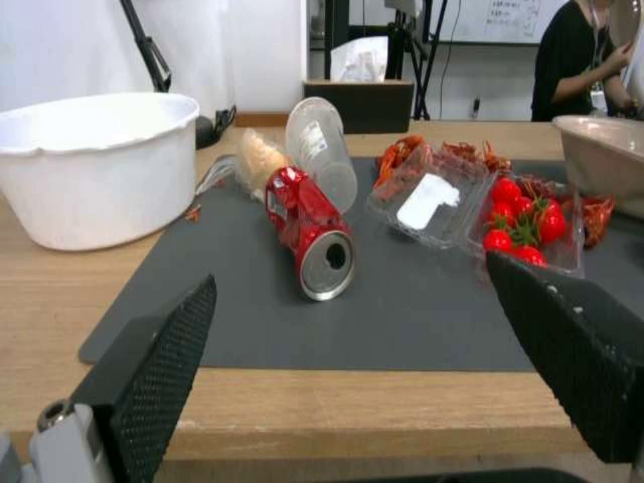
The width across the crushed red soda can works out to 6.1 cm.
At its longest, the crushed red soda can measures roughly 13.3 cm.
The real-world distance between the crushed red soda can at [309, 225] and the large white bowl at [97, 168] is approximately 21.2 cm.
